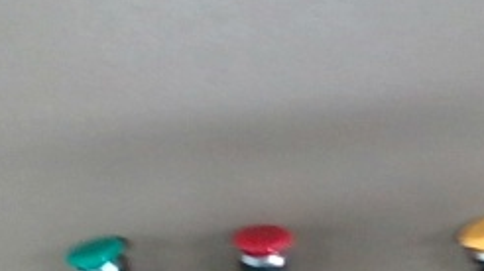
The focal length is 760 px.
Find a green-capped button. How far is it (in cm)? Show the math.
Location: (99, 252)
Edge pixels: (66, 260), (125, 247)
Size in pixels = sqrt((125 - 66)^2 + (260 - 247)^2) = 60 px
True size ≈ 3.9 cm
Depth = focal length * true size / size in pixels = 760 * 3.9 / 60 = 49.4 cm
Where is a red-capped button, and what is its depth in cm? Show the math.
Location: (262, 238)
Edge pixels: (235, 241), (292, 241)
Size in pixels = 292 - 235 = 57 px
True size ≈ 3.7 cm
Depth = focal length * true size / size in pixels = 760 * 3.7 / 57 = 49.3 cm
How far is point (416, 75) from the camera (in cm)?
50.3
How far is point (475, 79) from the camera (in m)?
0.504
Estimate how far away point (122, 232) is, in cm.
51.8
